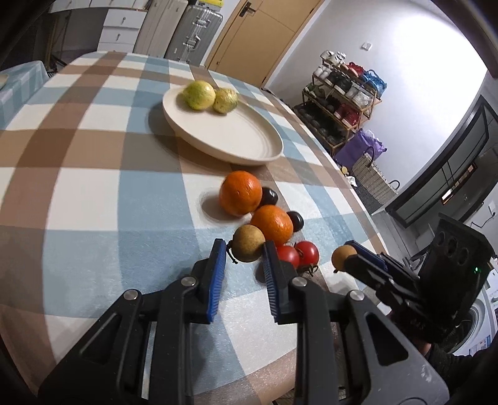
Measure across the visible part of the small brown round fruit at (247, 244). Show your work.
Physical size ≈ 3.0 cm
Opposite edges: (243, 262), (252, 225)
Size in pixels = √((252 - 243)² + (262 - 225)²) = 38 px
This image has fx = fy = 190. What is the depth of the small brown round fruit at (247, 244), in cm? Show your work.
Distance from the camera = focal length · physical size / size in pixels = 190 · 3.0 / 38 = 15.0 cm
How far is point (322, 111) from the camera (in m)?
1.923
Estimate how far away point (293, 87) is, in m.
2.387
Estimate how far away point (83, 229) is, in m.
0.123
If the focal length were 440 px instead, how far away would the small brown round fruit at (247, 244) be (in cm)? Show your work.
Distance from the camera = focal length · physical size / size in pixels = 440 · 3.0 / 38 = 34.7 cm
